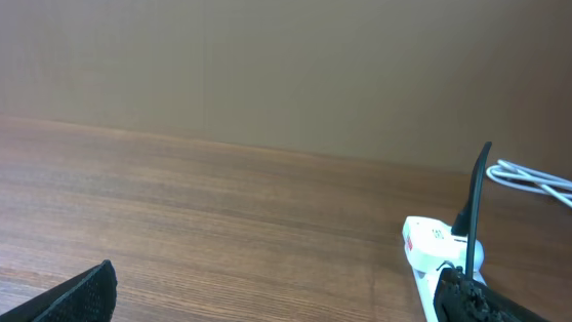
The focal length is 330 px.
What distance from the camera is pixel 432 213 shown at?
18.99 inches

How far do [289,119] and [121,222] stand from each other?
1.095ft

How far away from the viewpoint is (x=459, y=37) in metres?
0.526

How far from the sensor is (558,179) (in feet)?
1.918

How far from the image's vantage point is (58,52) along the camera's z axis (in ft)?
1.976

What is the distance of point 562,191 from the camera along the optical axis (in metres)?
0.573

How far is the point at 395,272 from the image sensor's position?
0.367 meters

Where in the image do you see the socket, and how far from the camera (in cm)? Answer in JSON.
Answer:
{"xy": [434, 248], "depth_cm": 32.7}

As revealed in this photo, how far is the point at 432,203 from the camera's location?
20.04 inches

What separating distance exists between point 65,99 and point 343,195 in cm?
56.9

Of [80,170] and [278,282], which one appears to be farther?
[80,170]

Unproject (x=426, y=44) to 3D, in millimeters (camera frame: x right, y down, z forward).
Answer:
(225, -186, 535)

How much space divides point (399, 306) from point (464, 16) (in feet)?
1.443

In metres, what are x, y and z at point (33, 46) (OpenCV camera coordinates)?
(-0.472, -0.214, 0.602)

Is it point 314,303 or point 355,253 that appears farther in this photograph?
point 355,253

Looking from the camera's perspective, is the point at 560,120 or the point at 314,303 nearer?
the point at 314,303

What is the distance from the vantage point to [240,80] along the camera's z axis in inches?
23.24

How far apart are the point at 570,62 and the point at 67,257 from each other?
2.430ft
